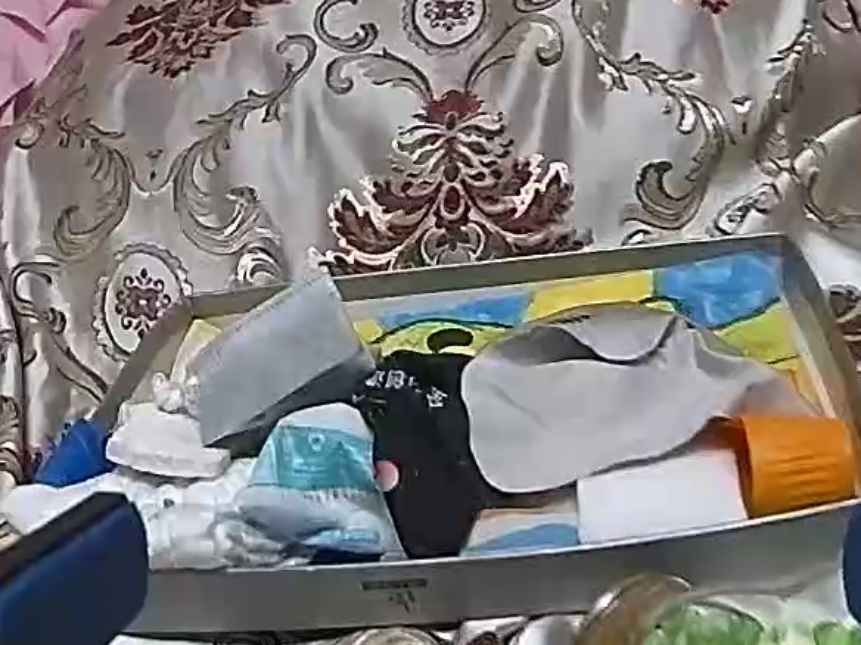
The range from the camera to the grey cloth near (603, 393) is 43.0 centimeters.
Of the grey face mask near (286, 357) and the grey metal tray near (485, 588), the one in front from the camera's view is the grey metal tray.
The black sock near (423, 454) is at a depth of 40.1 centimeters.
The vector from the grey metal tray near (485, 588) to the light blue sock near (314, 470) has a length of 8.3 centimeters.
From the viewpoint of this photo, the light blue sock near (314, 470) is 40.5 centimeters away.
